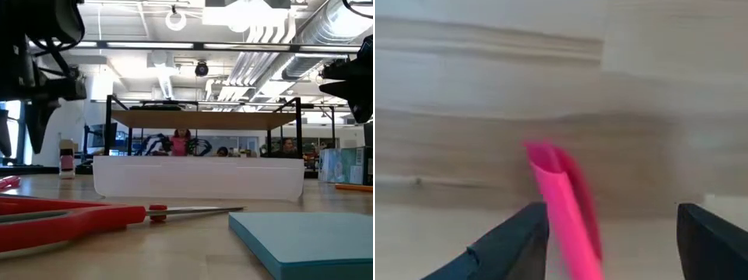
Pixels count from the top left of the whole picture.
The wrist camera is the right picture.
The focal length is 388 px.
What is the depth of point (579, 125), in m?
0.144
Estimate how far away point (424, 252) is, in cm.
14.6
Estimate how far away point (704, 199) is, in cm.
15.6
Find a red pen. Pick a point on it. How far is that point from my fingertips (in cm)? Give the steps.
Where the fingertips would meet: at (619, 222), depth ≈ 11.0 cm
Red pen: at (570, 223), depth ≈ 14.3 cm
Ahead = object depth - fingertip depth = 14.3 - 11.0 = 3.3 cm
Right of the fingertips ≈ -1.5 cm
Down from the fingertips ≈ 0.6 cm
Straight-line distance = sqrt(ahead^2 + right^2 + down^2) = sqrt(3.3^2 + (-1.5)^2 + 0.6^2) = 3.7 cm
